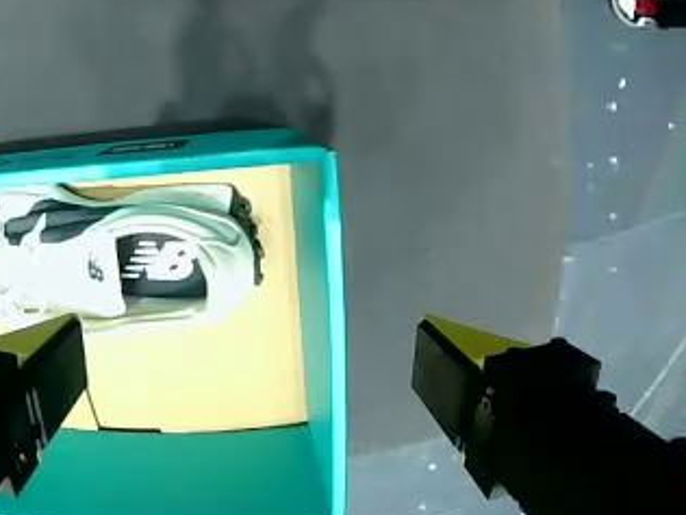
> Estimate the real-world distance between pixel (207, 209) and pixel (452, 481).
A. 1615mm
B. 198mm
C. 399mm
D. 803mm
A
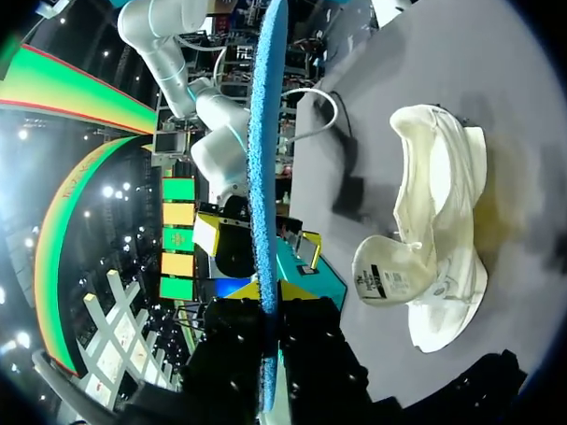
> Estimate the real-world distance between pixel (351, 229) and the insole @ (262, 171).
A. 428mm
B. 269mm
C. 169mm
A
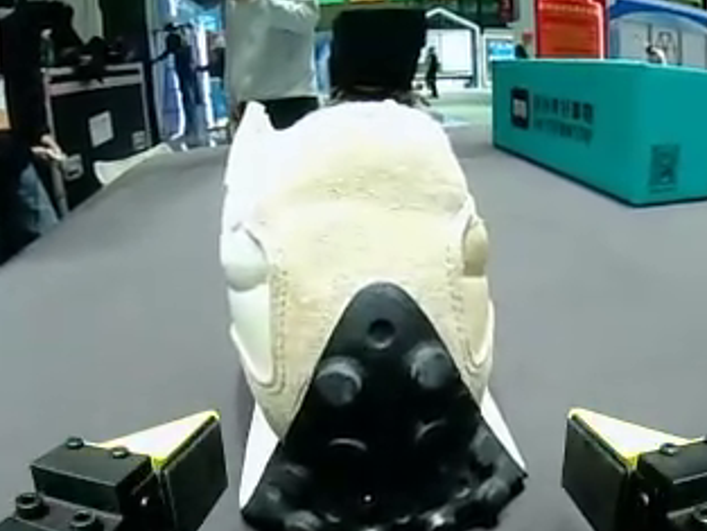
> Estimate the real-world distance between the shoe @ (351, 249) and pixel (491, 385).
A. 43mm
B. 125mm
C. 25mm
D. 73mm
B
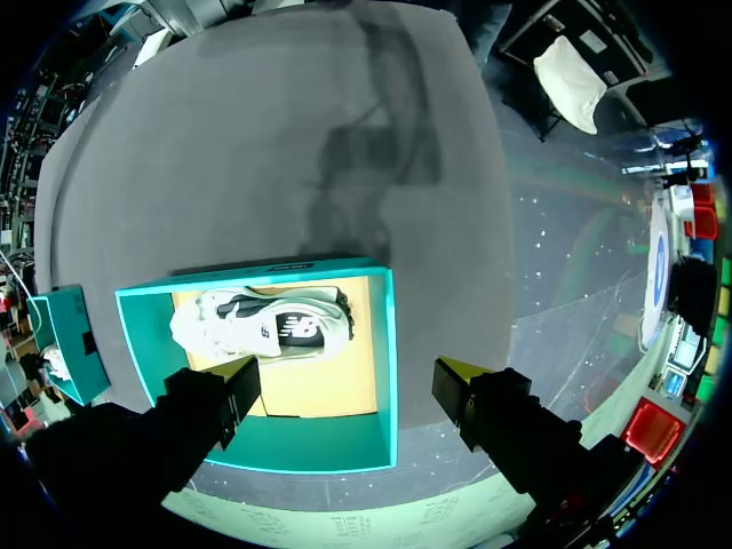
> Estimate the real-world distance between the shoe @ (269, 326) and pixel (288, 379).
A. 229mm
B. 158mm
B
